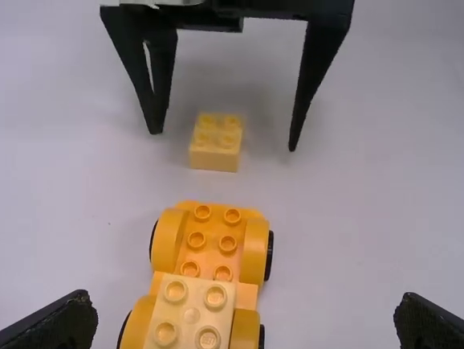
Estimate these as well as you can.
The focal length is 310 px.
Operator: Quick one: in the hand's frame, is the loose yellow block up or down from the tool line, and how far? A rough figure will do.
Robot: 15mm up.
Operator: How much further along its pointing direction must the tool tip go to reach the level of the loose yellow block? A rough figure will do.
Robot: Approx. 125mm.
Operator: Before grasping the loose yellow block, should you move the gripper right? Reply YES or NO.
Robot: NO.
